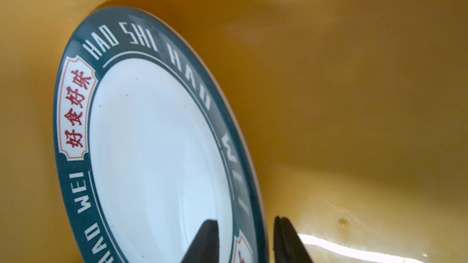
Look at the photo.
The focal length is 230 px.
Operator: I want to point straight at the yellow plastic bin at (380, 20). In my camera view, up or down?
Robot: Up.
Operator: Tell me the sideways distance I'd have to cover to line up with the plate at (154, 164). Use cm. A rough figure will do.
Robot: 6 centimeters to the left.
Operator: I need the approach-axis distance from the fingertips to the plate. Use cm. A rough figure will do.
Robot: 6 centimeters.
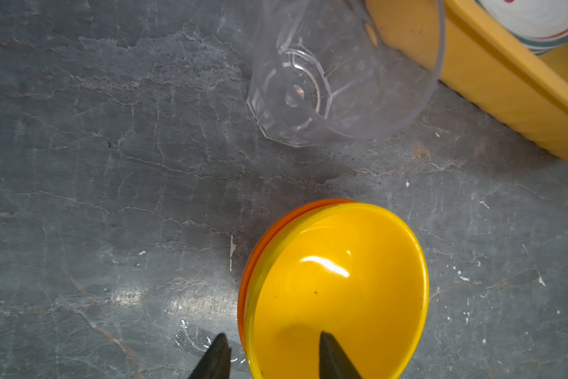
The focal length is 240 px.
Operator: I want to point straight at the plastic bin at (554, 95). In my camera view, up or down?
Robot: Up.
Operator: Tell me the sideways distance I'd have to cover to line up with the plastic bin at (554, 95). Use cm. A rough figure will do.
Robot: 19 centimeters to the right.
Operator: I need the approach-axis distance from the fingertips to the yellow bowl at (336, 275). Use cm. A rough figure will do.
Robot: 7 centimeters.
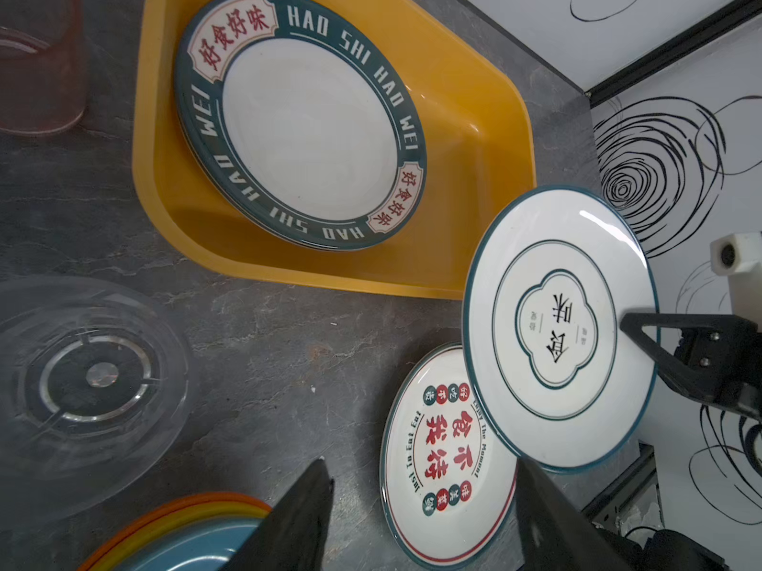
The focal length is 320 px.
Operator: I want to point straight at the yellow plastic bin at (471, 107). In my camera view, up or down?
Robot: Up.
Operator: Tell me the sideways distance I'd have to cover to line up with the plate at (560, 374). Use cm. A rough figure will do.
Robot: 11 centimeters to the right.
Operator: I need the approach-axis distance from the fingertips to the plate at (560, 374). Use cm. A rough figure will do.
Robot: 13 centimeters.
